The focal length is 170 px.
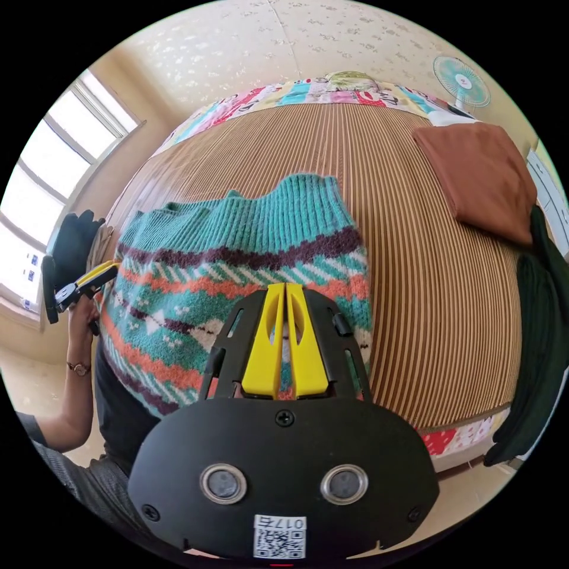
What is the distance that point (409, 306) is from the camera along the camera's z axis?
15.0cm

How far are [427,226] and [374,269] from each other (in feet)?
0.376

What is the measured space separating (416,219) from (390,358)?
0.601ft

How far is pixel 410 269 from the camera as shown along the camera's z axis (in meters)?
0.160

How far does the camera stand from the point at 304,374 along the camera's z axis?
65 millimetres

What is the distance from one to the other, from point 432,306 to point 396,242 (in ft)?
0.286

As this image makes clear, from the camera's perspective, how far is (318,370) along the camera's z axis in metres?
0.066

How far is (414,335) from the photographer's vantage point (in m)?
0.140

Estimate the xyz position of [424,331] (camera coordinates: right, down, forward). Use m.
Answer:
(0.150, 0.043, 0.138)

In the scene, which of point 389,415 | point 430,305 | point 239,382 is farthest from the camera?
point 430,305

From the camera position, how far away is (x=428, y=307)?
144 millimetres

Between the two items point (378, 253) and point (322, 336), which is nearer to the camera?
point (322, 336)

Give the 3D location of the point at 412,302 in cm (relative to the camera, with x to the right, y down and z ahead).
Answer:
(14.0, 1.3, 15.0)

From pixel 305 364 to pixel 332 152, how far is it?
35.7 centimetres

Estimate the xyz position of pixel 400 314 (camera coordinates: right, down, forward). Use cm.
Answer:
(12.2, 2.5, 15.0)

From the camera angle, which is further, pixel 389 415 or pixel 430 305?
pixel 430 305

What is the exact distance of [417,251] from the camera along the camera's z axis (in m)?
0.163

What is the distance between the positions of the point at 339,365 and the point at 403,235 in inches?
7.59

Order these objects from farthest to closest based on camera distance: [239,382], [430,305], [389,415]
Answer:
[430,305] > [239,382] > [389,415]

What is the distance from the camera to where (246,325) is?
0.287 feet

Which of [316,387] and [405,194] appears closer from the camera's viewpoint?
[316,387]

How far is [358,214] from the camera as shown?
0.193 m
